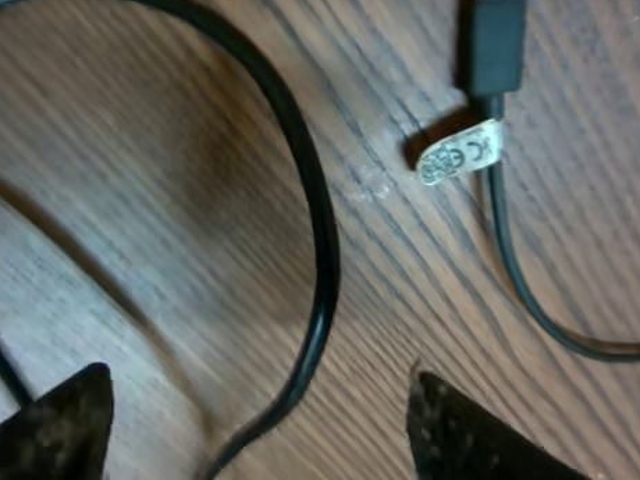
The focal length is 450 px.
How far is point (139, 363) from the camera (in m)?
0.140
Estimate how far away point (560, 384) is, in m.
0.154
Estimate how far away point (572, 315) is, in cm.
14.2
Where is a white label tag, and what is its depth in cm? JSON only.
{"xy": [464, 155], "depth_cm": 11.1}
